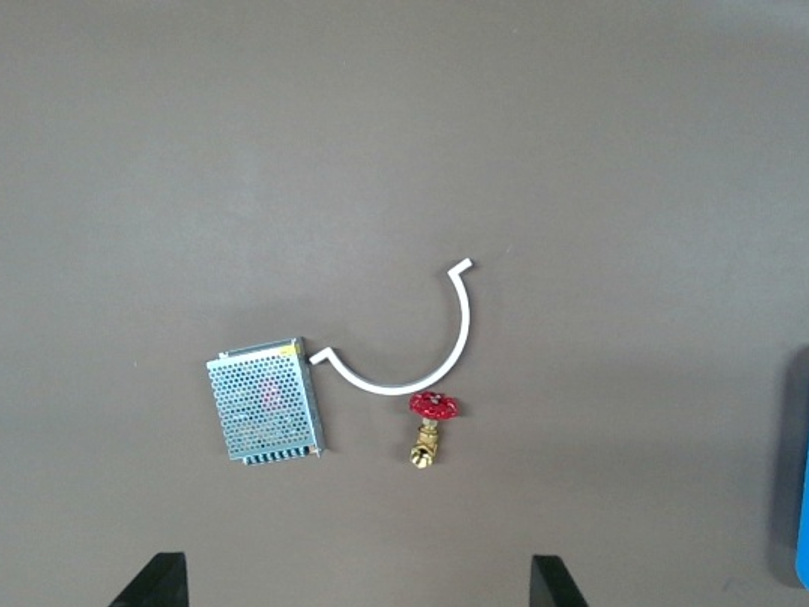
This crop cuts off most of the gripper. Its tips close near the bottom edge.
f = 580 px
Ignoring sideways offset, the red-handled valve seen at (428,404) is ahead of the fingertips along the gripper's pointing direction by 435 millimeters.
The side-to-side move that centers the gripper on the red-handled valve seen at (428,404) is 44 millimeters to the right.
